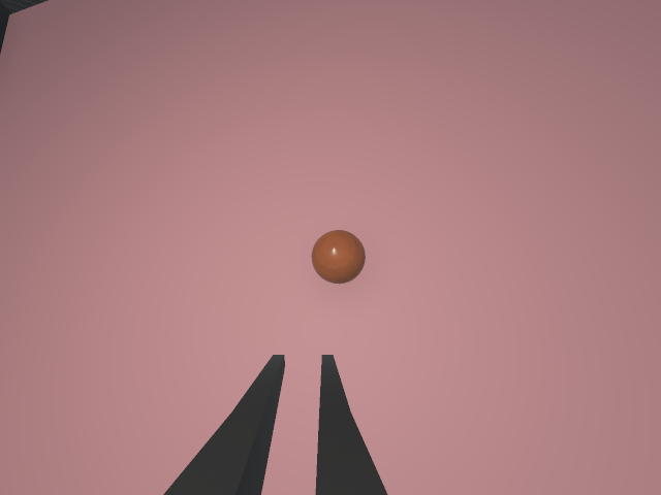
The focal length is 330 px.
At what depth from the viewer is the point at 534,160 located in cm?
38.6

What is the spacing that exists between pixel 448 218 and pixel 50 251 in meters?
0.526

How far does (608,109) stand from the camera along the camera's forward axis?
0.394m

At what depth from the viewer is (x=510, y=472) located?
0.930 feet

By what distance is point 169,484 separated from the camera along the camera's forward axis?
325 millimetres

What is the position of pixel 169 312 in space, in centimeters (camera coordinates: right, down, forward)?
(-18.9, 7.7, 39.3)

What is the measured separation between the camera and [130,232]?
0.447 m

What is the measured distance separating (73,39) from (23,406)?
2.145ft

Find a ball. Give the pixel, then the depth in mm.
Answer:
[338, 257], 324 mm

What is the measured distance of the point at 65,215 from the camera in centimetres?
47.9

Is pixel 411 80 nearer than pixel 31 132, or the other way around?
pixel 411 80

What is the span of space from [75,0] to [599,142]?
0.977m

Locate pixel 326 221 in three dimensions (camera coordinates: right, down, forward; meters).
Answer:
(-0.004, -0.032, 0.403)

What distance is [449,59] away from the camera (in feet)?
1.524

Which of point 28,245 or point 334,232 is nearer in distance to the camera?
point 334,232

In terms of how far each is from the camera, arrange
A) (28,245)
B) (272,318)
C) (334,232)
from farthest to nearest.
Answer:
(28,245)
(272,318)
(334,232)

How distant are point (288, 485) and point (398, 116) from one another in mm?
435

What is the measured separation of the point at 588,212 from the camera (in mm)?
354
